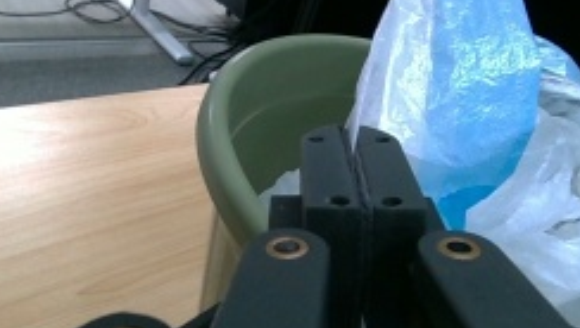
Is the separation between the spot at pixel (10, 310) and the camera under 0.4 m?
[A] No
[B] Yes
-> [B]
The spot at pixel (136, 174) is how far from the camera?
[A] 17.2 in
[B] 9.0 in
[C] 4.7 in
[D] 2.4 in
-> [A]
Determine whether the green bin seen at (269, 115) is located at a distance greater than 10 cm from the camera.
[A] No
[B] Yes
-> [B]
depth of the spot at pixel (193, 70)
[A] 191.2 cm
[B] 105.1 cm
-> [A]
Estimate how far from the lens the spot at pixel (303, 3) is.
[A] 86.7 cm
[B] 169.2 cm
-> [B]
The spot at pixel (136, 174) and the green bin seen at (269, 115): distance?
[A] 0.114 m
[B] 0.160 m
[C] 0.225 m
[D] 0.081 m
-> [C]
